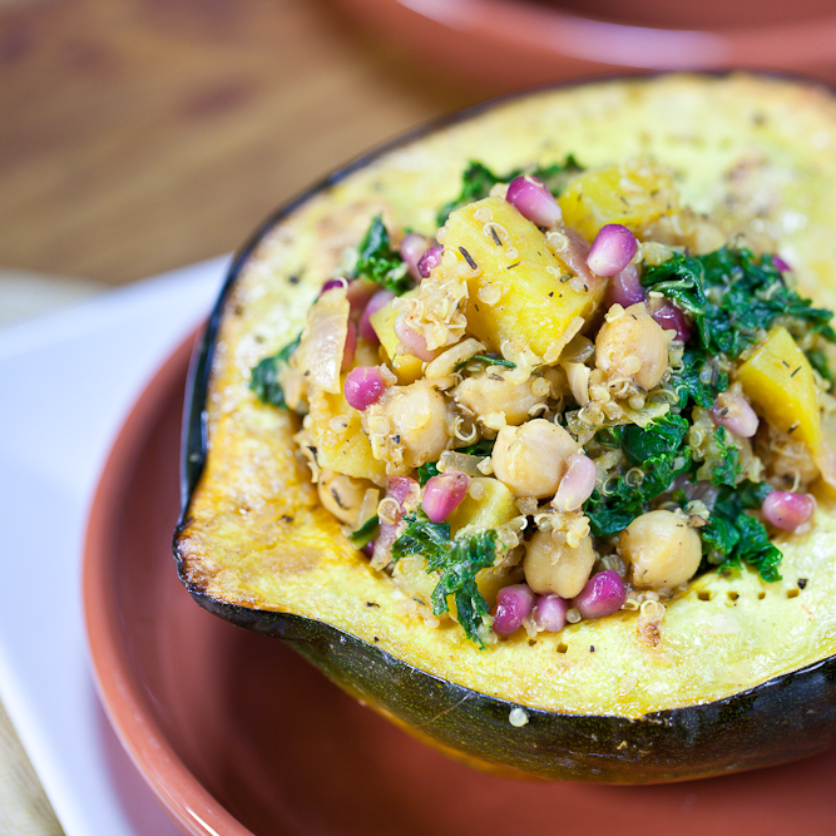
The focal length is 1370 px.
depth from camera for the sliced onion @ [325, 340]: 19.6 cm.
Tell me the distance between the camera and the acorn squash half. 18.8 cm.
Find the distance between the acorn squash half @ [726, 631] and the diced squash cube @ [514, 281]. 5.6 cm.
